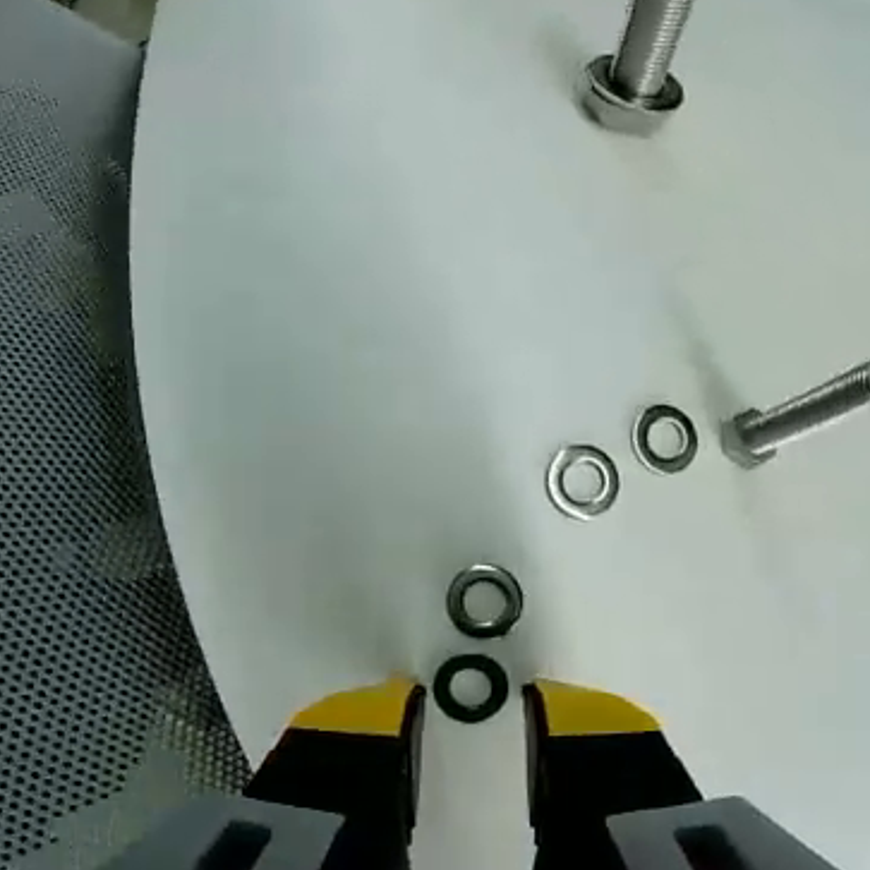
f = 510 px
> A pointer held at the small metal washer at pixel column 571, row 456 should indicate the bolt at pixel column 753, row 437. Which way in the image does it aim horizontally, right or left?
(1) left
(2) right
2
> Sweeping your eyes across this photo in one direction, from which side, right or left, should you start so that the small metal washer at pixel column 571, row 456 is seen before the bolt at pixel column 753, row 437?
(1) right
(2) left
2
